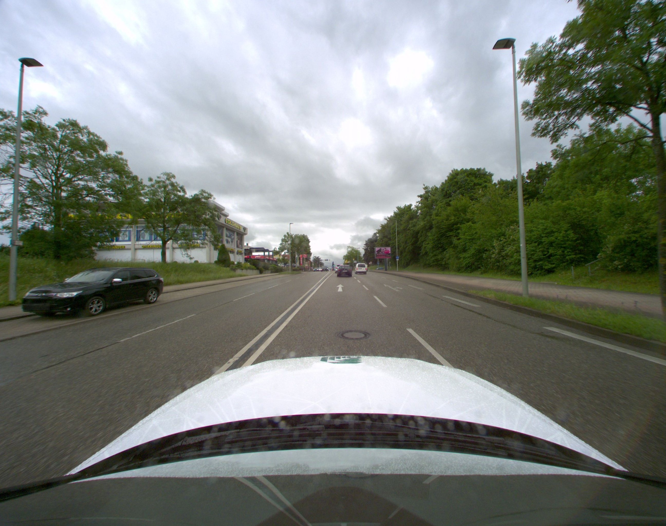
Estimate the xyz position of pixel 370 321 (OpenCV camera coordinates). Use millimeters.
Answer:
(886, 1588, 6662)

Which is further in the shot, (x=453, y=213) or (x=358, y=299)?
(x=453, y=213)

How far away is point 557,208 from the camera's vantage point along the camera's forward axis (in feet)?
58.1

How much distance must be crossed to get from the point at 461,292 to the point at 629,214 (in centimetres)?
922

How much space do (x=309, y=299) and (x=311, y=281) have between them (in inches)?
450

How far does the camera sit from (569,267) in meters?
16.5

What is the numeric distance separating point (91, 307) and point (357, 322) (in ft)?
30.6

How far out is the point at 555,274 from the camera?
16.7m

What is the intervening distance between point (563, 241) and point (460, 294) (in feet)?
32.8

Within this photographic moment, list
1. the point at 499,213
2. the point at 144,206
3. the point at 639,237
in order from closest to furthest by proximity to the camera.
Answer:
the point at 639,237 → the point at 499,213 → the point at 144,206

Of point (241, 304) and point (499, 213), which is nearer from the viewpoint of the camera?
point (241, 304)

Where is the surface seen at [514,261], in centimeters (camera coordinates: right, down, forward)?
(1391, -4, 1959)

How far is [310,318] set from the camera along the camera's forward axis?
7.07 metres

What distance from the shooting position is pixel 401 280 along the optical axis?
22081mm

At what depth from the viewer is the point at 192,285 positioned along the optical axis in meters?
20.4

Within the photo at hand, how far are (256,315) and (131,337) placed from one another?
303cm

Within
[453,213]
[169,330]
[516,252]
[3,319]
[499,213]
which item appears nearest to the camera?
[169,330]

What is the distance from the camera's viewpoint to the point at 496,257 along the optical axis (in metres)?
22.6

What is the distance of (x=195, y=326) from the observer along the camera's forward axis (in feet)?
22.0

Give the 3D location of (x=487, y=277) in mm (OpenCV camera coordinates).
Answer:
(12260, 1282, 20361)

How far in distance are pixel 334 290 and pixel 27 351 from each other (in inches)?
449

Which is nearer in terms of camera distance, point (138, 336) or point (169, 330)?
point (138, 336)

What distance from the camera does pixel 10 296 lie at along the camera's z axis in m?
10.7
